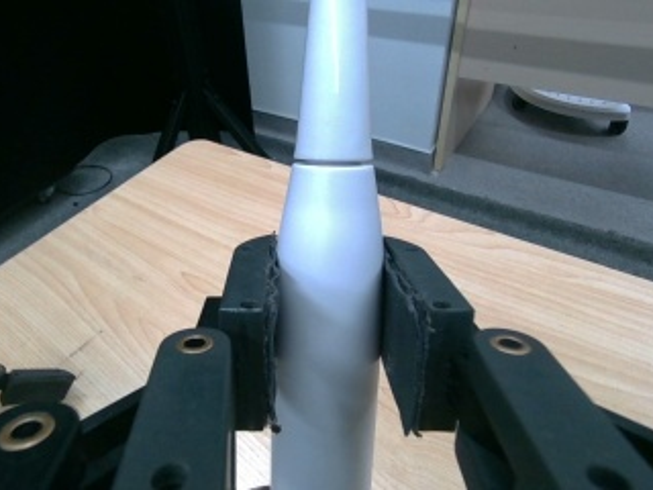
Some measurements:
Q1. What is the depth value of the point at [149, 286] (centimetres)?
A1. 36.5 cm.

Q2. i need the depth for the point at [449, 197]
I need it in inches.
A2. 55.5 in.

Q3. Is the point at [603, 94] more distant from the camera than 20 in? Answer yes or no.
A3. Yes.

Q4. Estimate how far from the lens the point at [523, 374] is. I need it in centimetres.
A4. 6.5 cm.

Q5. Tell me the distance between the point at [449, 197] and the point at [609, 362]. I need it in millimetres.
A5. 1138 mm.

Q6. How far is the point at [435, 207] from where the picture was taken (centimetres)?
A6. 138.0 cm.

